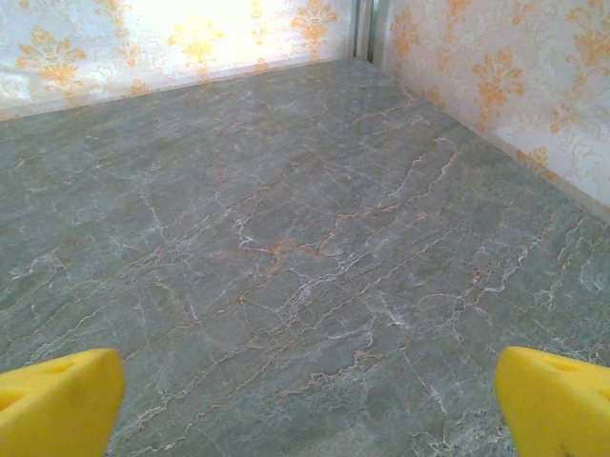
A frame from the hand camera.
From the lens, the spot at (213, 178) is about 280 mm away.
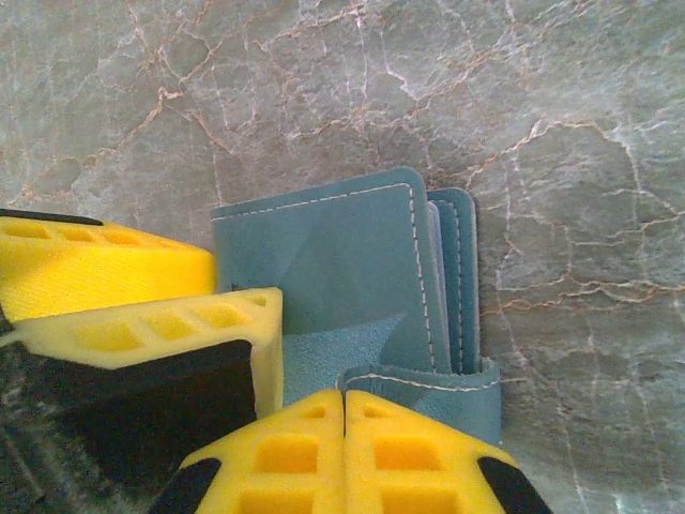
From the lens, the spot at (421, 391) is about 93 mm away.
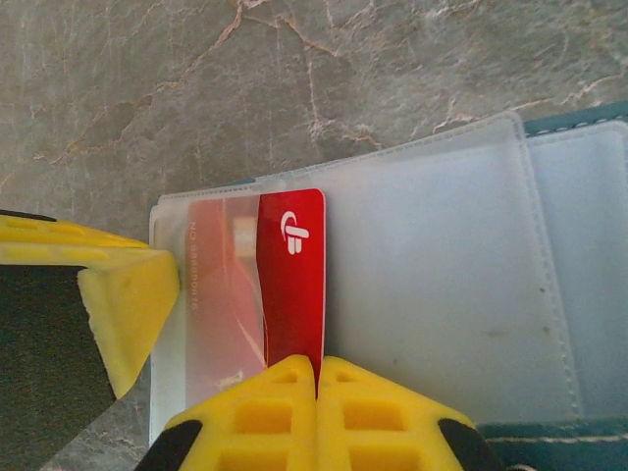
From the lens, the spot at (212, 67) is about 132 mm away.
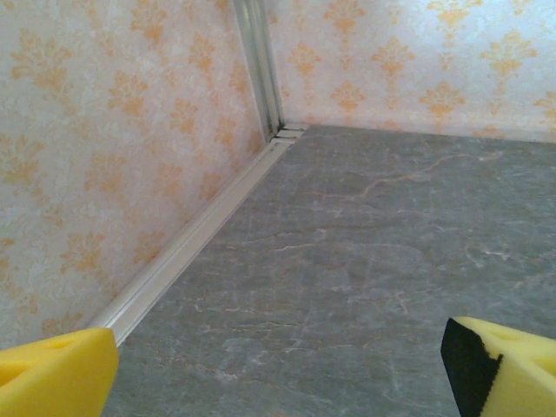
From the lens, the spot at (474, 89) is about 468 mm away.
